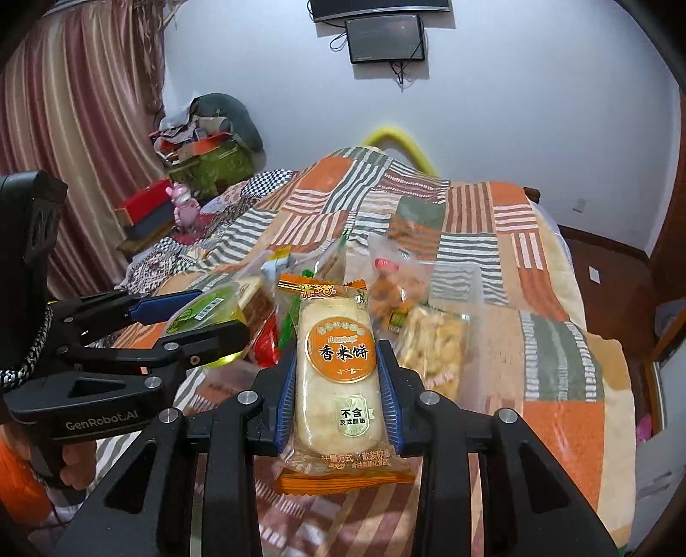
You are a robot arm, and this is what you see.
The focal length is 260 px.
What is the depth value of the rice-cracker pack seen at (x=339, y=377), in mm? The rice-cracker pack seen at (x=339, y=377) appears at a camera distance of 98 millimetres.
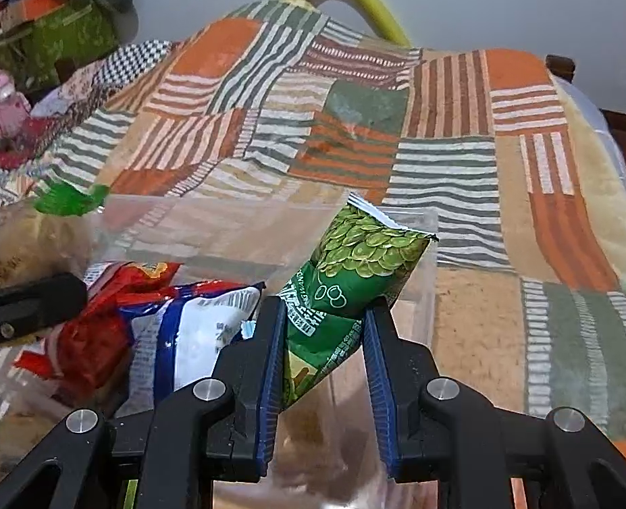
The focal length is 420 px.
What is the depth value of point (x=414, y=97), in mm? Point (x=414, y=97) appears at a camera distance of 551 millimetres.
